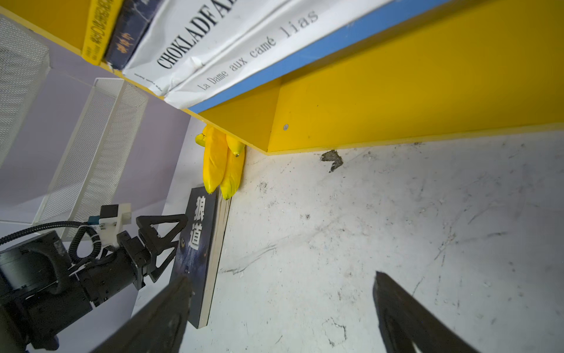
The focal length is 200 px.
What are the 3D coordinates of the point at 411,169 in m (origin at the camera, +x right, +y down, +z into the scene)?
(0.127, -0.002, 0.189)

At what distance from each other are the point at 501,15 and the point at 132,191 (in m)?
0.74

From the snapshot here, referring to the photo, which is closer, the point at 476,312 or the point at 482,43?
the point at 476,312

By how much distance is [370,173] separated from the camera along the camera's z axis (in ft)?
0.70

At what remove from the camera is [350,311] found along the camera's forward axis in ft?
0.62

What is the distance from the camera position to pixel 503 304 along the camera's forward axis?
131 mm

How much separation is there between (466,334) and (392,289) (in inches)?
4.71

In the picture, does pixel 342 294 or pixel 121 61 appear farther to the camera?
pixel 342 294

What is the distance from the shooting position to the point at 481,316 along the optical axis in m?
0.14

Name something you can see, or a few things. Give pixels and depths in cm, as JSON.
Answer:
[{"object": "dark book", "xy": [128, 33], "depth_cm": 13.2}]

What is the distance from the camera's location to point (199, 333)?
1.048 ft

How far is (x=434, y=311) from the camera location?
152mm

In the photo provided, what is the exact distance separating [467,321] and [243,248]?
0.828ft

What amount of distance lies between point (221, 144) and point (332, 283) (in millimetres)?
250

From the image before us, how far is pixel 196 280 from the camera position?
337 millimetres

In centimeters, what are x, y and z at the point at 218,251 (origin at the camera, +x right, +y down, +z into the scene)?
(-10.3, 12.7, 34.4)

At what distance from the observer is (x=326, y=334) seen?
0.20 m

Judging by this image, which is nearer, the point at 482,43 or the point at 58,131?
the point at 482,43
